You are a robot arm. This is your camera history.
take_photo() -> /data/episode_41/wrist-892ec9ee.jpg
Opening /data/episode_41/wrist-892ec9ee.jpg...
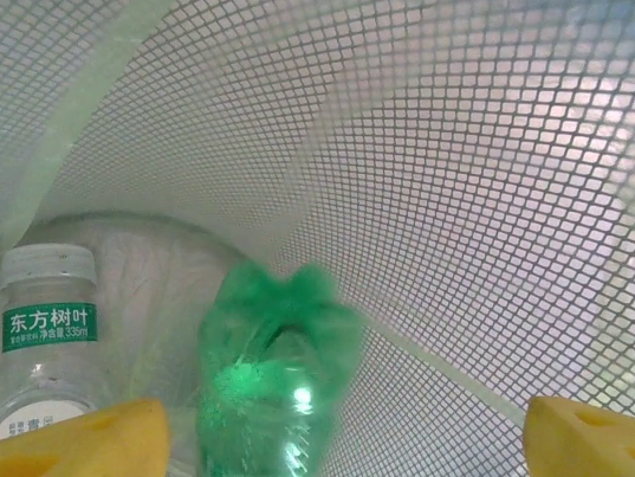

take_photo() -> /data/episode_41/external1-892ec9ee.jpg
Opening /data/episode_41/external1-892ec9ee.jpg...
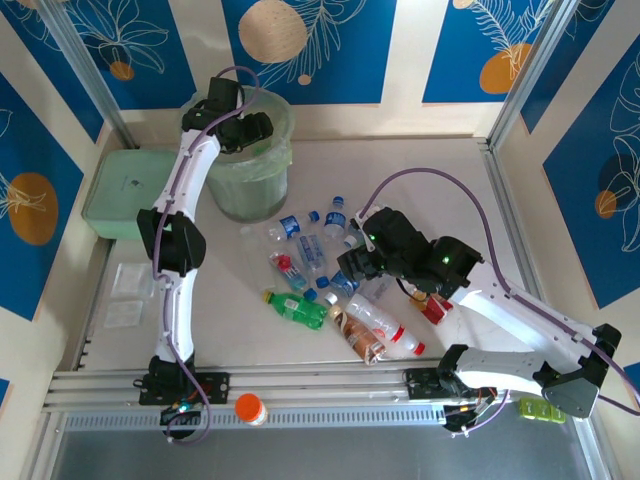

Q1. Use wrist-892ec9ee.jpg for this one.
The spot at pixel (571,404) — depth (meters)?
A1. 0.083

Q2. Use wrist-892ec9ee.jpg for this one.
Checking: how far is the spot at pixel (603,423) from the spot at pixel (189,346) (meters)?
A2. 0.226

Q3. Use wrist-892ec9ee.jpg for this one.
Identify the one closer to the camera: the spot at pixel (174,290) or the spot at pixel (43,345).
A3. spot at pixel (43,345)

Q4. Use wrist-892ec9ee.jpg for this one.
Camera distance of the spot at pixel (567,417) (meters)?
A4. 0.077

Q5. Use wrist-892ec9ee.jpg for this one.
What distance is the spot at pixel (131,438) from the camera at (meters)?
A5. 0.081

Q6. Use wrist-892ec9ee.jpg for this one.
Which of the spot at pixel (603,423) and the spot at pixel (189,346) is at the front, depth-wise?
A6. spot at pixel (603,423)

